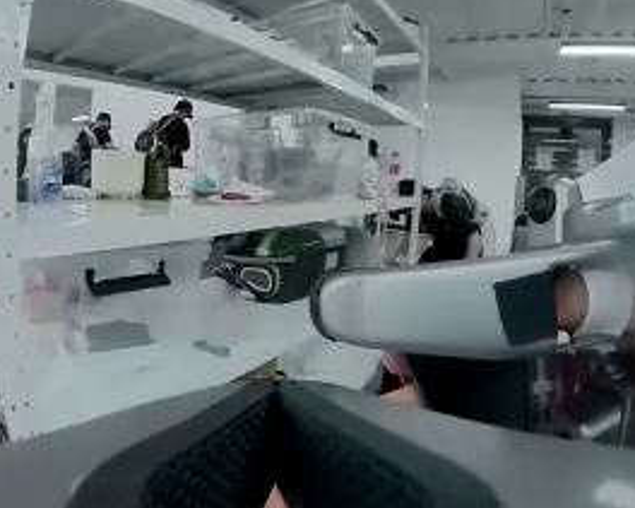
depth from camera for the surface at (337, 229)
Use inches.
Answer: About 72.4in.
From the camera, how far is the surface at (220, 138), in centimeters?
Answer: About 118.2cm.
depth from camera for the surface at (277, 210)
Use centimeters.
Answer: About 92.7cm.
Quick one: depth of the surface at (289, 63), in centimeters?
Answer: About 88.4cm.
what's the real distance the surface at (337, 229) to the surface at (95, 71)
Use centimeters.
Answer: About 129.5cm.
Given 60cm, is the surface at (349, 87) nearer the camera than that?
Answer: No.
